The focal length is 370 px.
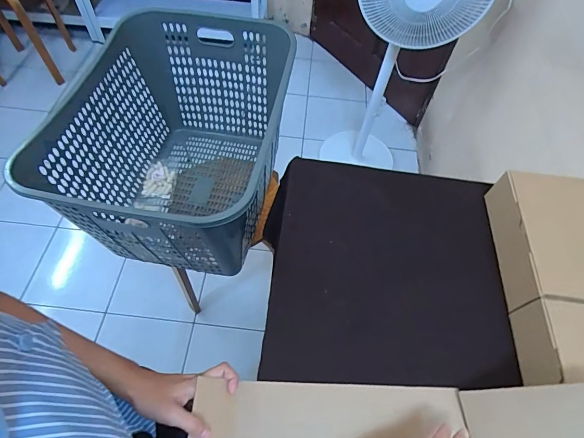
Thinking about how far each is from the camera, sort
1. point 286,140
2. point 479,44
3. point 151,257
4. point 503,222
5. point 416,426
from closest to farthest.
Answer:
point 416,426
point 503,222
point 151,257
point 479,44
point 286,140

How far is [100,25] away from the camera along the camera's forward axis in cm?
196.1

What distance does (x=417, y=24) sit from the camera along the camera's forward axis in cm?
102.2

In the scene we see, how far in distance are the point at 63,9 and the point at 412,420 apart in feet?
8.500

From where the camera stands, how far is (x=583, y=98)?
1077 millimetres

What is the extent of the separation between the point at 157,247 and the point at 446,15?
0.937m

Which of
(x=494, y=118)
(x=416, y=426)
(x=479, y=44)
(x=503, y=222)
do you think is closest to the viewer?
(x=416, y=426)

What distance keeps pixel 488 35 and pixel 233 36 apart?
758 mm

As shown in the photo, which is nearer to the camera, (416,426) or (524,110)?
(416,426)

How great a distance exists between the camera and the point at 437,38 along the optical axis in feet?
3.413

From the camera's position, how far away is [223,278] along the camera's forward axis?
1355 millimetres

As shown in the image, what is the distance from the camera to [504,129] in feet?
4.213

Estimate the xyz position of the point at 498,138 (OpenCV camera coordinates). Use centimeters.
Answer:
(73.4, -28.6, 131.8)

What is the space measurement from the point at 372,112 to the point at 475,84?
36.3cm

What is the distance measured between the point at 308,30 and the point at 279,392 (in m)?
2.222

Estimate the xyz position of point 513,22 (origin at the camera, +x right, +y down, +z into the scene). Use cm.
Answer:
(60.8, -53.9, 101.2)

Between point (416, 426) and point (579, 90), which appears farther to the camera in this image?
point (579, 90)

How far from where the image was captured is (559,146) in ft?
3.883

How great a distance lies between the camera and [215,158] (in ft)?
3.533

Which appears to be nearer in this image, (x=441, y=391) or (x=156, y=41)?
(x=441, y=391)

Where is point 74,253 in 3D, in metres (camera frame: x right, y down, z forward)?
(-0.876, 0.139, 1.470)

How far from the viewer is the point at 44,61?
1782 millimetres

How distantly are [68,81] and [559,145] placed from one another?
211.9 cm
